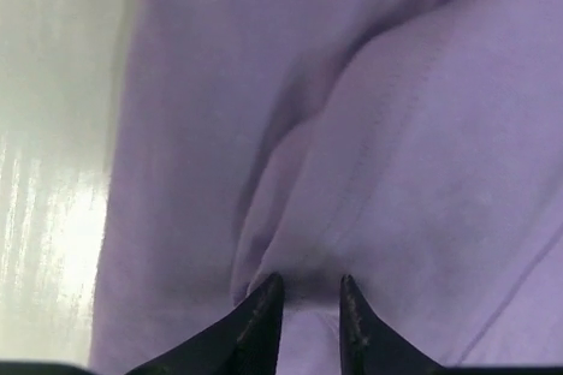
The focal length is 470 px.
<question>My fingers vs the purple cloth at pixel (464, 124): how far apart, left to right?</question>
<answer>right: 5.0 cm</answer>
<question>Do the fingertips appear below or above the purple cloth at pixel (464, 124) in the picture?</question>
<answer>below</answer>
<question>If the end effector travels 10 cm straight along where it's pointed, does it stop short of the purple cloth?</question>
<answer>no</answer>
